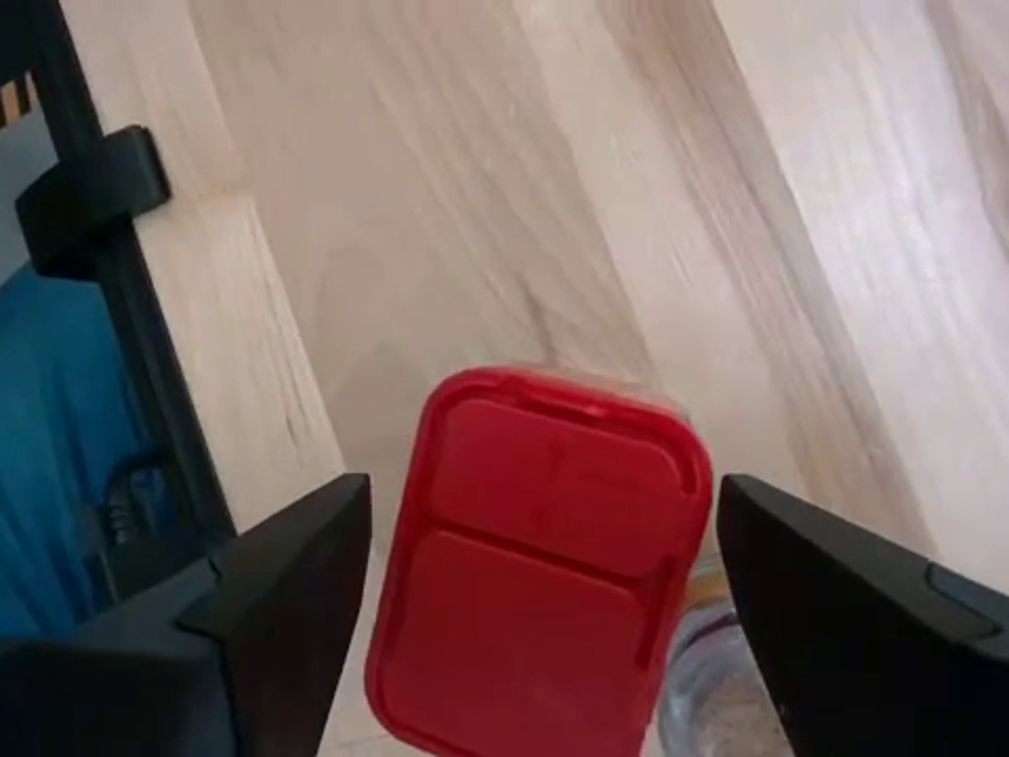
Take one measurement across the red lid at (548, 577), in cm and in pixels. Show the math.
Actual size ≈ 4.8 cm
Edges: (391, 541), (681, 609)
Size in the image = √((681 - 391)² + (609 - 541)²) = 298 px
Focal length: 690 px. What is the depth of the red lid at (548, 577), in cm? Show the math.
Distance = focal length · actual size / size in the image = 690 · 4.8 / 298 = 11.1 cm
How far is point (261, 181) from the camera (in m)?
0.211
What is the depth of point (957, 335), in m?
0.162
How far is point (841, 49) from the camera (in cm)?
16.7
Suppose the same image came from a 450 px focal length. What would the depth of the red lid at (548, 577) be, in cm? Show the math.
Distance = focal length · actual size / size in the image = 450 · 4.8 / 298 = 7.2 cm
